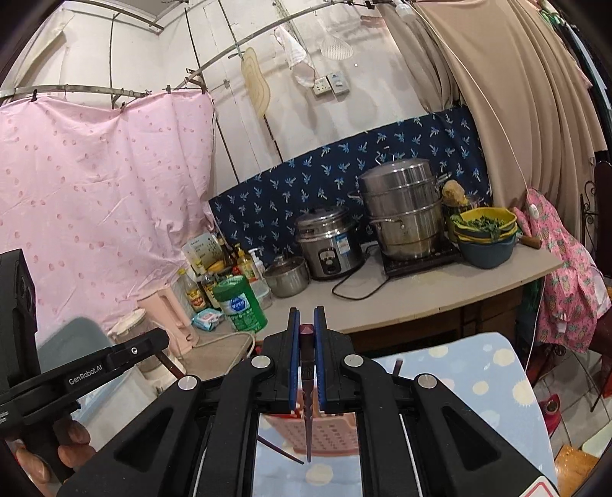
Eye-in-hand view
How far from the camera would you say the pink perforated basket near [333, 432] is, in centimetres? Approximately 28.1 centimetres
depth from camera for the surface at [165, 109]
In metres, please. Approximately 0.858 metres
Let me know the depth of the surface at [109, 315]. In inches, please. Approximately 22.4 inches
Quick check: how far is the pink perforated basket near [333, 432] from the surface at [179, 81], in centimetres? Approximately 165.0 centimetres
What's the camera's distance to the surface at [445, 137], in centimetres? Approximately 84.1 centimetres
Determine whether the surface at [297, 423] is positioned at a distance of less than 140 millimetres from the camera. No
